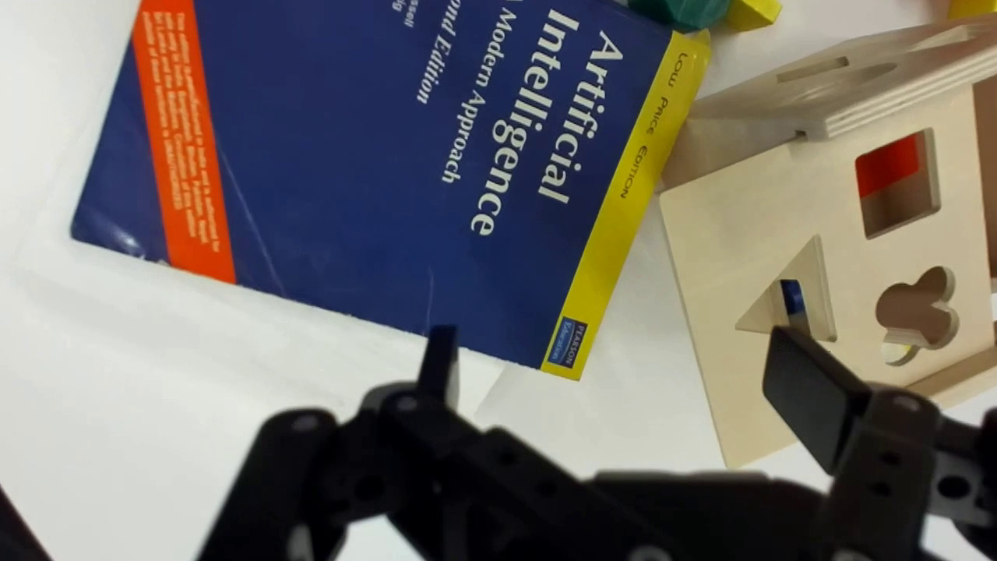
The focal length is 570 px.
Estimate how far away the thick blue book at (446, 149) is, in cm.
25.5
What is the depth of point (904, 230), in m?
0.231
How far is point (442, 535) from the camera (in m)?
0.101
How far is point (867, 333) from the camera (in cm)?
24.0
